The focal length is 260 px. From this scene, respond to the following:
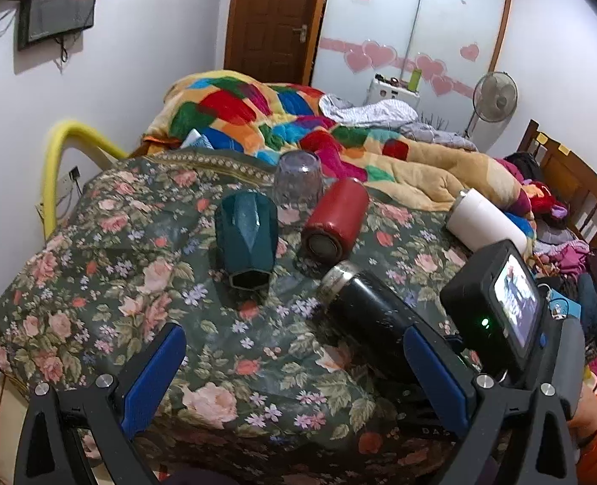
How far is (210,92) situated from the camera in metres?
0.669

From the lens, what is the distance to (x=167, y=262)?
12.61 inches

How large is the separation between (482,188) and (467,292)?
2.366 ft

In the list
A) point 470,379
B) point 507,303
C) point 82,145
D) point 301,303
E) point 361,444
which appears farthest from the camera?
point 82,145

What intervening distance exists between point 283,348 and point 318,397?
57 millimetres

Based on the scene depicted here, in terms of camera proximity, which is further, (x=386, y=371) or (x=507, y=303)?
(x=386, y=371)

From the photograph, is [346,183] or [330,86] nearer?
[346,183]

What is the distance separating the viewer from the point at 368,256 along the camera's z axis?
32.6 cm

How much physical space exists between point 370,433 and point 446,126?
240.9cm

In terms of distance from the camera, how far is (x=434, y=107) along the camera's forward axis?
1792 mm

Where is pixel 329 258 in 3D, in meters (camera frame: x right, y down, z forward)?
(0.035, 0.018, 0.292)

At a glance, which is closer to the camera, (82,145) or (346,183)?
(346,183)

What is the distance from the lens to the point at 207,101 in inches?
25.47

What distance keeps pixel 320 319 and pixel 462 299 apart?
16.7cm

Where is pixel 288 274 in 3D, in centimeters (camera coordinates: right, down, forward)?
(-1.1, 3.6, 29.3)

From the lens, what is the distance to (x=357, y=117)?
35.39 inches

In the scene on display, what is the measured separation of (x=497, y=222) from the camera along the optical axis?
1.003 feet

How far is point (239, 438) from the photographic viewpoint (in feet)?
0.588

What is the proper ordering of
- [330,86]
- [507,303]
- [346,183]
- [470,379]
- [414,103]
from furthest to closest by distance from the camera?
[330,86] → [414,103] → [346,183] → [507,303] → [470,379]

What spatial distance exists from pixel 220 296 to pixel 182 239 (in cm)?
12.8

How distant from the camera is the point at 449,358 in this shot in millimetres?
78

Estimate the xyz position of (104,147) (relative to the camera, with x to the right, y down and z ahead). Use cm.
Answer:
(-99.5, -50.3, 100.9)

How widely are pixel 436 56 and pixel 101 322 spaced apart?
8.048ft
